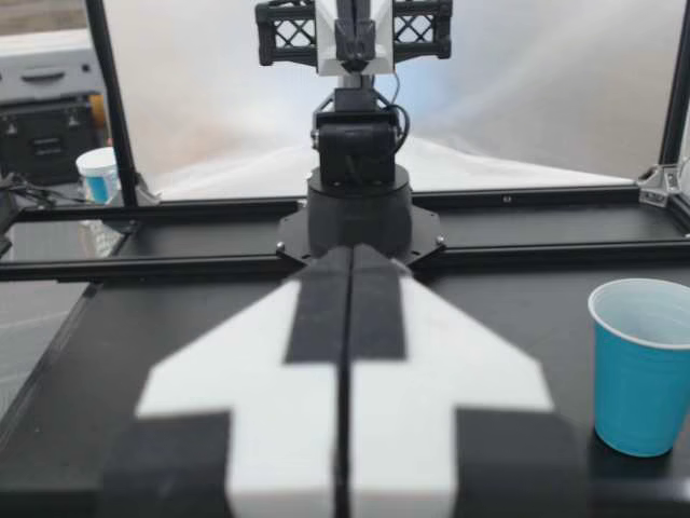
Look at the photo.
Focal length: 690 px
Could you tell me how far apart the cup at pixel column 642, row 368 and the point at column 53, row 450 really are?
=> 46.6 cm
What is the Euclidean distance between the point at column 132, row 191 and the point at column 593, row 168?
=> 68.4 cm
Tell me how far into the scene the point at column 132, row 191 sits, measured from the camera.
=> 96.3 cm
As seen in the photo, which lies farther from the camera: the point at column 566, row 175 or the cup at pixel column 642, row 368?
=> the point at column 566, row 175
